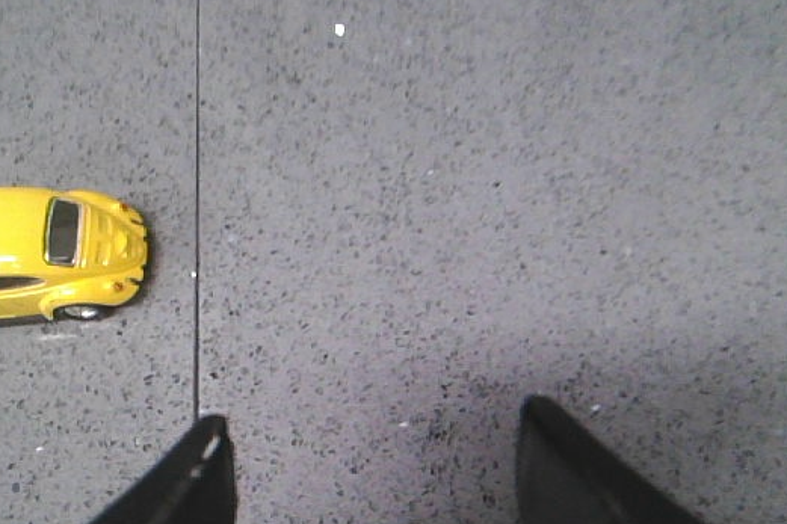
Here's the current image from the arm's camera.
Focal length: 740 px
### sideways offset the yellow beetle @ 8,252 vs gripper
left: 12.8 cm

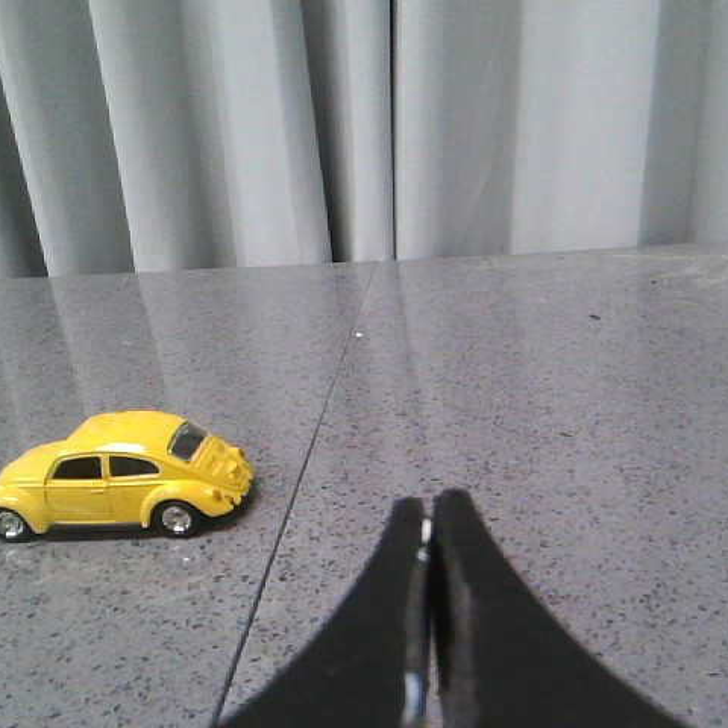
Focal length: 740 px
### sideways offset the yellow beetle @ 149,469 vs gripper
left: 11.3 cm

